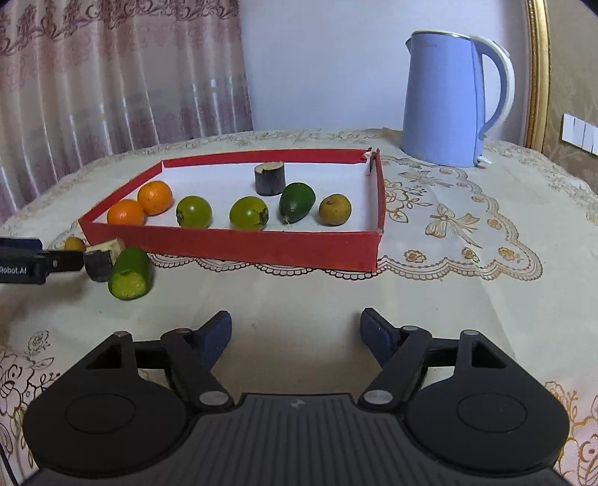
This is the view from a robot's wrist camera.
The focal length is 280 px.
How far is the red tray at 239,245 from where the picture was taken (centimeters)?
20.5 cm
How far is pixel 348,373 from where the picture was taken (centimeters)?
13.5 cm
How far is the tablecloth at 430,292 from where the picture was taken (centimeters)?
17.7 cm
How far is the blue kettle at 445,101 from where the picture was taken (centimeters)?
34.6 cm
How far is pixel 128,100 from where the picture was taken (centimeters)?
82.6 cm
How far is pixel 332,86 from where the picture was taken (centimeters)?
100.0 cm
